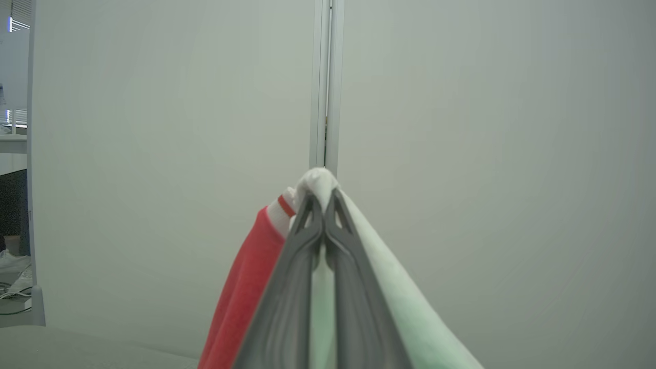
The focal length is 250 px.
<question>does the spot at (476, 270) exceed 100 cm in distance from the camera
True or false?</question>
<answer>false</answer>
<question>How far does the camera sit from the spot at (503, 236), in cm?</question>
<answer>57.4</answer>
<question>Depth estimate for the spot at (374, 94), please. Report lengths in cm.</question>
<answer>62.0</answer>
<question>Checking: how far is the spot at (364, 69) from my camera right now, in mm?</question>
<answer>624</answer>
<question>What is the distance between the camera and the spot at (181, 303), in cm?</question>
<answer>71.2</answer>
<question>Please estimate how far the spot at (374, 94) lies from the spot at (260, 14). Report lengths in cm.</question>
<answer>37.8</answer>
